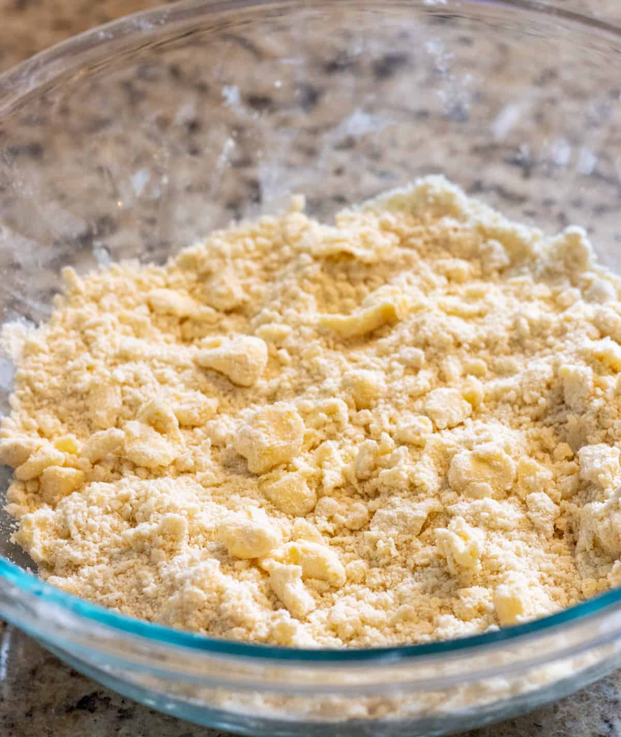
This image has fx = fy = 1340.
What's the 3D distance the butter chunk @ [370, 313] to the pale yellow butter piece @ [235, 358]? Reply in plain English. Answer: Straight-line distance, the butter chunk @ [370, 313] to the pale yellow butter piece @ [235, 358]: 0.043 m.
If you stretched a string from the spot at pixel [483, 594] straight to the spot at pixel [151, 549], how long would it be? Use a full sentence. Answer: The distance separating the spot at pixel [483, 594] and the spot at pixel [151, 549] is roughly 0.084 m.
Give the depth of the pale yellow butter piece @ [235, 358] relative to the camera. Use a full sentence. Answer: The depth of the pale yellow butter piece @ [235, 358] is 0.382 m.
Distance from camera: which is greater, the spot at pixel [483, 594] or the butter chunk @ [370, 313]? Use a full sentence. Answer: Seen from the camera, of the spot at pixel [483, 594] and the butter chunk @ [370, 313] the further one is the butter chunk @ [370, 313].
Tell me the distance from the viewpoint to the spot at pixel [431, 342]. Use a full sentence. Answer: The spot at pixel [431, 342] has a depth from the camera of 0.383 m.
how far away is the spot at pixel [495, 119] from the camera in this shot
Use a full sentence. Answer: From where the picture was taken, the spot at pixel [495, 119] is about 0.447 m away.
Determine whether the spot at pixel [151, 549] is positioned at a distance of less than 0.5 m from the camera. Answer yes or no. Answer: Yes.
